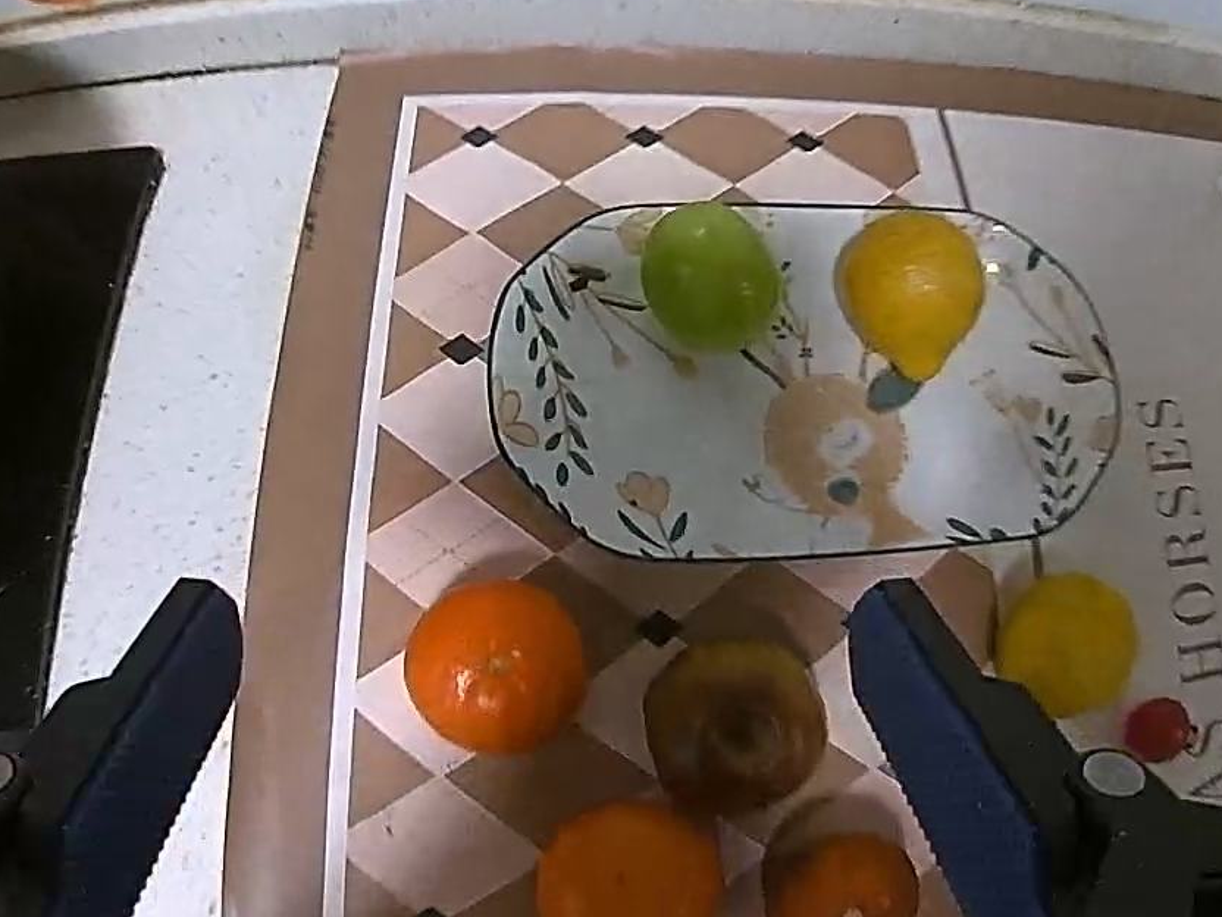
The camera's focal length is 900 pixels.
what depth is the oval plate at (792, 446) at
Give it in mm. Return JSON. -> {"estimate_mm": 358}
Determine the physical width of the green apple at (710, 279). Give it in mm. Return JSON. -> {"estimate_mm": 53}
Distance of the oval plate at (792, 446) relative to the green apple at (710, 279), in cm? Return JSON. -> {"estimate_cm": 7.9}
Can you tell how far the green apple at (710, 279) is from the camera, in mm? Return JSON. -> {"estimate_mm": 341}
